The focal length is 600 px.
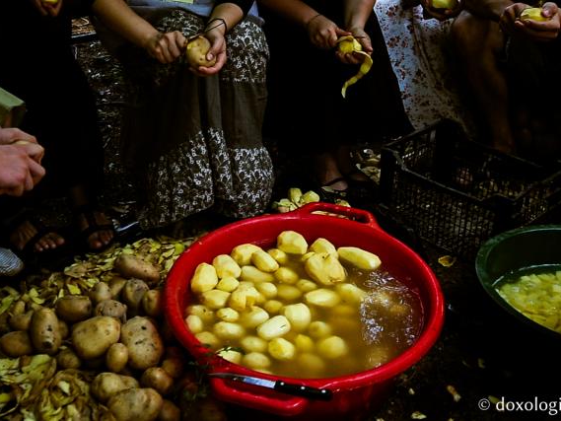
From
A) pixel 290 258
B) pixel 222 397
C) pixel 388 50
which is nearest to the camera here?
pixel 222 397

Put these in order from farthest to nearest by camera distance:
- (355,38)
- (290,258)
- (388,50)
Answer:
(388,50) > (355,38) > (290,258)

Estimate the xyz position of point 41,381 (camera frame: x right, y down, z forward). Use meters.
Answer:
(-0.70, 0.50, 1.78)

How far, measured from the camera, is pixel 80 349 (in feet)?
5.82

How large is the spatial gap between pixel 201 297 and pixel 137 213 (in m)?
0.84

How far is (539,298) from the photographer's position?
79.6 inches

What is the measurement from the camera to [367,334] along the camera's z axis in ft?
5.80

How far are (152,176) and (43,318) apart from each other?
2.63ft

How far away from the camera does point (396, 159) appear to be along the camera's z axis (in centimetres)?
253

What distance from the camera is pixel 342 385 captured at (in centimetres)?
143

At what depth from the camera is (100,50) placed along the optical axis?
14.1ft

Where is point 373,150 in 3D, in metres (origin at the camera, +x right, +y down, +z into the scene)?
(0.52, -0.34, 3.38)

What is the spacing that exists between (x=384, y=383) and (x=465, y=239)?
1.24 meters

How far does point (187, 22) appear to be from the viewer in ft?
7.79

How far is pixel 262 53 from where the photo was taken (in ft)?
8.06

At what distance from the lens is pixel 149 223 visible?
98.5 inches

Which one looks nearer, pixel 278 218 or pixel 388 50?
pixel 278 218

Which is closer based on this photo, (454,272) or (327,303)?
(327,303)

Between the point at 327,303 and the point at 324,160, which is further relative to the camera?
the point at 324,160

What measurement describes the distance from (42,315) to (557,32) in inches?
90.7

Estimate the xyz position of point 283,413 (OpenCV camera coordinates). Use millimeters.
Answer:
(7, 472, 1404)

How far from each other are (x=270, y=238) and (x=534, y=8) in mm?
1513

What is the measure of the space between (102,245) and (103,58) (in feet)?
6.93
